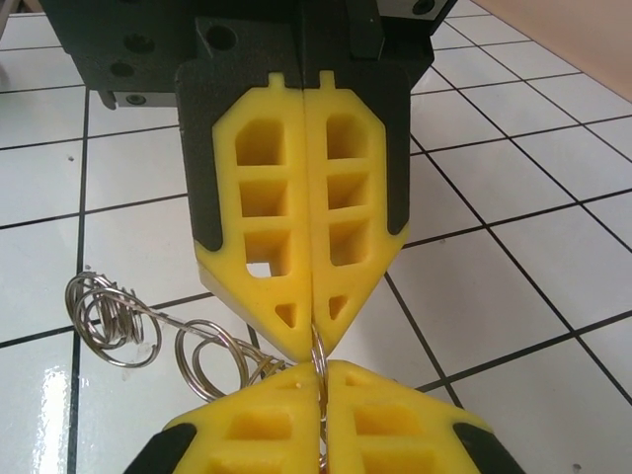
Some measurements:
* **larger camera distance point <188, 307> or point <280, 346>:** point <188, 307>
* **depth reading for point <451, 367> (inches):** 9
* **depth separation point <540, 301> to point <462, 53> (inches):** 10
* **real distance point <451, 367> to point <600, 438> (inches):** 3
